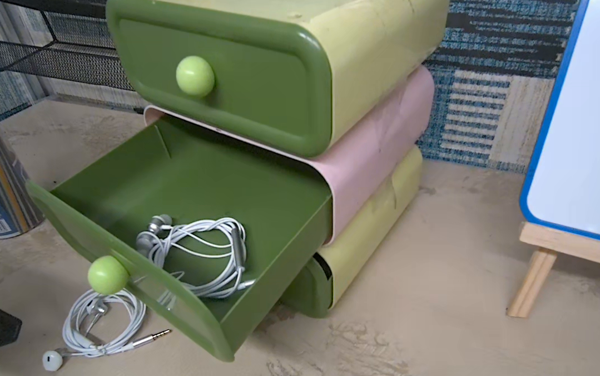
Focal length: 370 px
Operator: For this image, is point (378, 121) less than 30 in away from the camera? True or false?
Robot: True
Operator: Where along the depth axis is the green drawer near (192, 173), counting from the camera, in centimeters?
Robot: 37.7 cm
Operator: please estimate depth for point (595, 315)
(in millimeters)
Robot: 316 mm
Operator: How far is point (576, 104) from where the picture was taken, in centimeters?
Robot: 27.1 cm
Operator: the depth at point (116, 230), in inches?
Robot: 13.0 in
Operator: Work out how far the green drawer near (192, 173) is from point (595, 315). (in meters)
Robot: 0.395 m
